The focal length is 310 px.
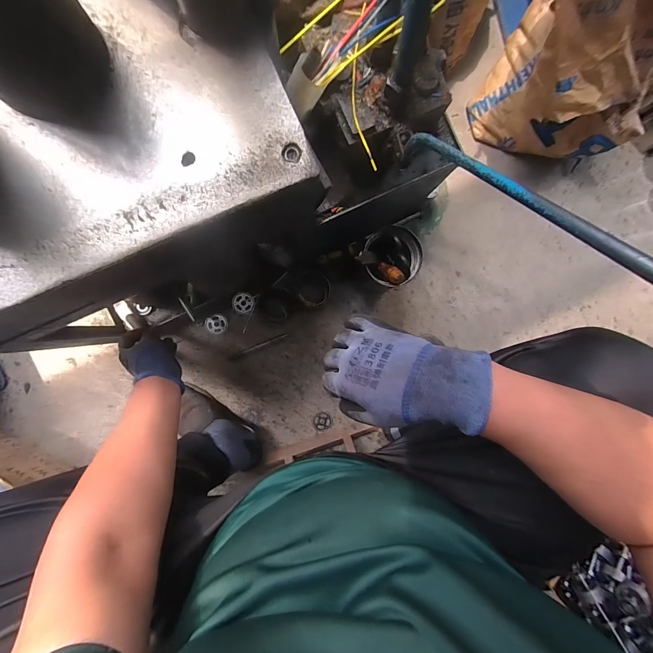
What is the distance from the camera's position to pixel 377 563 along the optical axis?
9.96 inches

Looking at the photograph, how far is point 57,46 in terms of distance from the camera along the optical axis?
10.52 inches

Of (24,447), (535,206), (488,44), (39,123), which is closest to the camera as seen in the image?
(535,206)

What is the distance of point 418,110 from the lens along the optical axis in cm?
42.9

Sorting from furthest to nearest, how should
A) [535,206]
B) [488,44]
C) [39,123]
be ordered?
[488,44] > [39,123] > [535,206]

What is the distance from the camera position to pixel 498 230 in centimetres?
80.3

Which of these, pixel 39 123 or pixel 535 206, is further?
pixel 39 123

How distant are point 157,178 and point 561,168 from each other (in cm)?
98.3

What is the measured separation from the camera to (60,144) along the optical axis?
30.3cm

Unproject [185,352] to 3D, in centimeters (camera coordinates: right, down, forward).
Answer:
(-33.3, 6.1, 73.6)

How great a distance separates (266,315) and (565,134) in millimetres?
805

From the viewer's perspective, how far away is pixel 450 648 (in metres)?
0.200

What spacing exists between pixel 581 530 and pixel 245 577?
12.82 inches

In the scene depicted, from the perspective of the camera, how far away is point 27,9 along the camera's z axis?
239 mm

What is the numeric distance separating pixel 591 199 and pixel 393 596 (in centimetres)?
107.1

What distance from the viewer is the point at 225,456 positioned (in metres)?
0.621

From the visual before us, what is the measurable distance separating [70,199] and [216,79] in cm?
18.8

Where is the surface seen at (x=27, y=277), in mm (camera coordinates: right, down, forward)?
(-290, -48, 303)

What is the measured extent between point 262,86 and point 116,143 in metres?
0.156

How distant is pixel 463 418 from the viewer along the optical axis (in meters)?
0.256

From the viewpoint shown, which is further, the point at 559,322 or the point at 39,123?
the point at 559,322

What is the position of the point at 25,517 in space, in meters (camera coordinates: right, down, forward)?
(-0.371, 0.236, 0.384)
